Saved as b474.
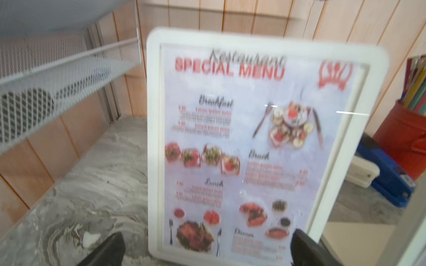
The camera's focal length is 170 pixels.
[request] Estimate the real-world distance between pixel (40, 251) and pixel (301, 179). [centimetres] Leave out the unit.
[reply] 29.3
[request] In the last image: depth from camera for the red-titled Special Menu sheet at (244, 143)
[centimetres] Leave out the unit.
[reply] 14.1
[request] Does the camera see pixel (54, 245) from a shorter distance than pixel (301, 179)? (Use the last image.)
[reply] No
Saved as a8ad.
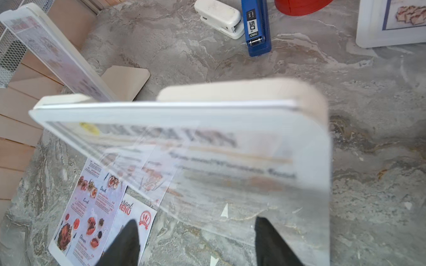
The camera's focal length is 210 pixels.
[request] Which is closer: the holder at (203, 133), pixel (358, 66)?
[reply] holder at (203, 133)
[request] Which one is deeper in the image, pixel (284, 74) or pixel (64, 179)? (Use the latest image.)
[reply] pixel (64, 179)
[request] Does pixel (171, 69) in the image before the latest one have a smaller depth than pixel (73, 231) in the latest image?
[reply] Yes
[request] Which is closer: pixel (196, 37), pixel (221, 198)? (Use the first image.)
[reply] pixel (196, 37)
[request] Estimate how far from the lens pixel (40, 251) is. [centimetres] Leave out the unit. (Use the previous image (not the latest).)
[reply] 18.6
